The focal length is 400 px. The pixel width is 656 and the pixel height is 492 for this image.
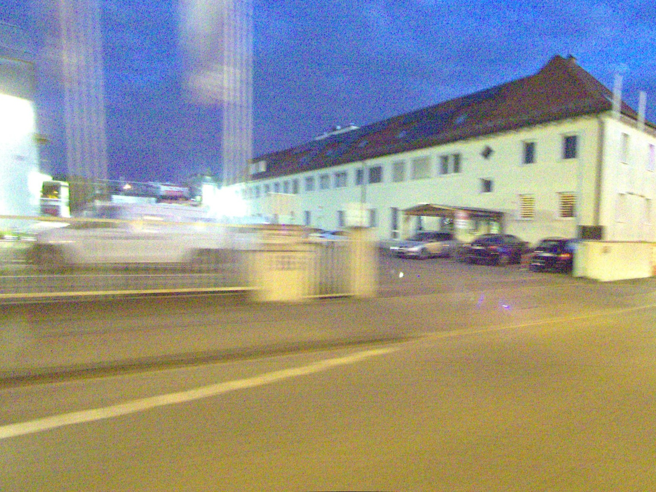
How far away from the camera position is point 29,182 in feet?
91.3

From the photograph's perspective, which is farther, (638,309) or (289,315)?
(638,309)

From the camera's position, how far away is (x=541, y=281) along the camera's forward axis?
1281 centimetres

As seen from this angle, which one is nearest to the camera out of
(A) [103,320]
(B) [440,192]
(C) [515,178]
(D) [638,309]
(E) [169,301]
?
(A) [103,320]

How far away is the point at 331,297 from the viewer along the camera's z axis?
29.5ft

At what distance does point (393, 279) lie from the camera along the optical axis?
12.2 metres

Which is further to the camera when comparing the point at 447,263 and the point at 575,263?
the point at 447,263

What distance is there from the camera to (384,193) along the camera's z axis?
3221 centimetres

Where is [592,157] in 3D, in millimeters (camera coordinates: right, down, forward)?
(13162, -4250, 19402)

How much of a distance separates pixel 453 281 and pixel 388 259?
27.6ft

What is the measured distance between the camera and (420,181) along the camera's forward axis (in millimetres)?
28978

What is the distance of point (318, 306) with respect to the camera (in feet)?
26.7

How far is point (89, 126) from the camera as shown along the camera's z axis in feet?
23.9

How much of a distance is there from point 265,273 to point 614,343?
20.0 feet

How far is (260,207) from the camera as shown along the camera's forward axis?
51.5m

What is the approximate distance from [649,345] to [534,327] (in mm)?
1739

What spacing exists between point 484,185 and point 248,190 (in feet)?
119

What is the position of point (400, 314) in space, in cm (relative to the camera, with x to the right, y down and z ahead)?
(140, 127, 767)

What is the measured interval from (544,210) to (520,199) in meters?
1.73

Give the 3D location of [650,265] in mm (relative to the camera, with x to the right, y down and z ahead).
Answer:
(13894, 822, 16617)

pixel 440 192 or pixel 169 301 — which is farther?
pixel 440 192

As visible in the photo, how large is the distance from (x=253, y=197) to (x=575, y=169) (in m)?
40.9

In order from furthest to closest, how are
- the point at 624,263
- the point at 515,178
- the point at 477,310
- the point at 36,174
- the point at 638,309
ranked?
the point at 36,174
the point at 515,178
the point at 624,263
the point at 638,309
the point at 477,310
